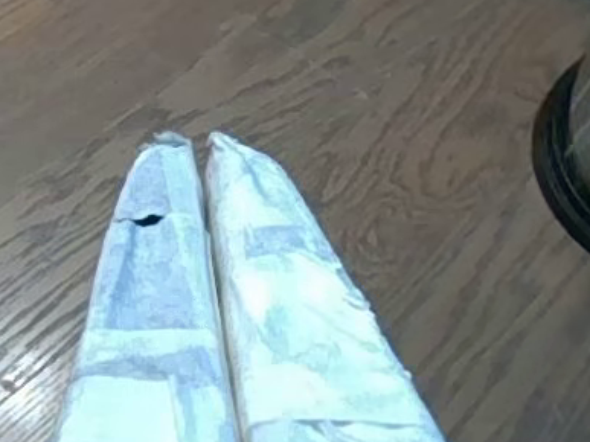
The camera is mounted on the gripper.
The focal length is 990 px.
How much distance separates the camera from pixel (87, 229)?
The depth is 79.7cm.

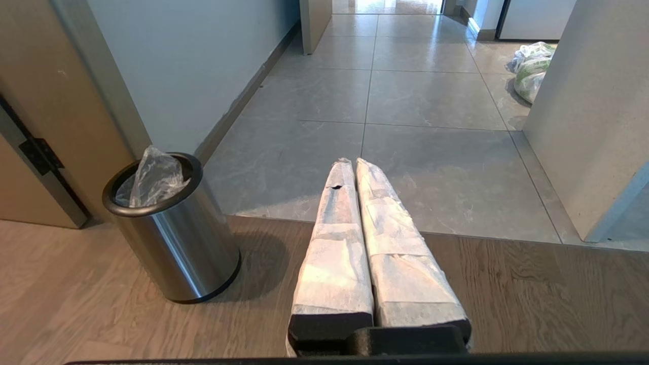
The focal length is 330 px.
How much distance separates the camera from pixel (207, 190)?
The depth is 74.2cm.

